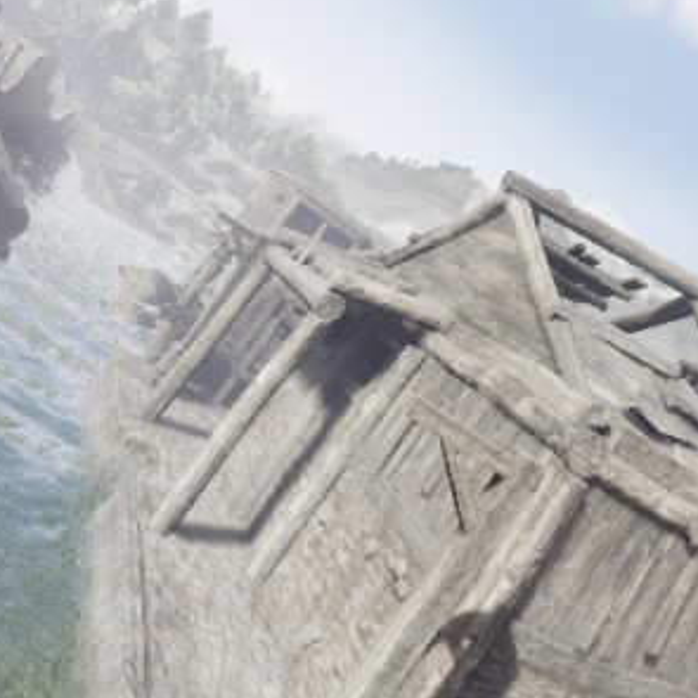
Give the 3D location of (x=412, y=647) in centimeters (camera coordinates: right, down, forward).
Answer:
(62, 269, 730)

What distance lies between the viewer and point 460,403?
12167mm

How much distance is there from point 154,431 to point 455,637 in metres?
9.78

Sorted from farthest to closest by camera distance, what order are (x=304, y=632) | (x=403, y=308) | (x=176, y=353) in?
(x=176, y=353), (x=403, y=308), (x=304, y=632)

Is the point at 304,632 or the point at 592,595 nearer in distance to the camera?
the point at 592,595

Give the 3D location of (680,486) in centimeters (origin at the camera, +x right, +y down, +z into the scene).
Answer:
(462, 185, 1045)

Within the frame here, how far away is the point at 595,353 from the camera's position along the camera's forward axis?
434 inches

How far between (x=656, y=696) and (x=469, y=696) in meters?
3.15

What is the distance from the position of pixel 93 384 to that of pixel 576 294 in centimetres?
1276

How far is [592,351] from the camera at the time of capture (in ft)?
36.2

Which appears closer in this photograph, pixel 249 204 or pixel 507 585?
pixel 507 585

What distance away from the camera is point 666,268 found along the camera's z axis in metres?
14.4

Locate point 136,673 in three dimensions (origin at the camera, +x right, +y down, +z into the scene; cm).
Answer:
(-251, 382, 985)

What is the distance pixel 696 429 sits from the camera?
11714 millimetres

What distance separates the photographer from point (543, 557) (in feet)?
31.7

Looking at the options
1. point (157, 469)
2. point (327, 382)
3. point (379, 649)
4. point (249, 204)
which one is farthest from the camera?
point (249, 204)

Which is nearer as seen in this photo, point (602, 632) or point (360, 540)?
point (602, 632)

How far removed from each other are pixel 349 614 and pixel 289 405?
20.6 ft

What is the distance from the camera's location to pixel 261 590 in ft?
46.1

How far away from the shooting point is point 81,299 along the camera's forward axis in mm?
31947

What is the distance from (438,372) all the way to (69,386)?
12243mm

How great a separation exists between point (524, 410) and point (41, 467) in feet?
32.4

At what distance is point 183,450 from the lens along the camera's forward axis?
17.6 meters
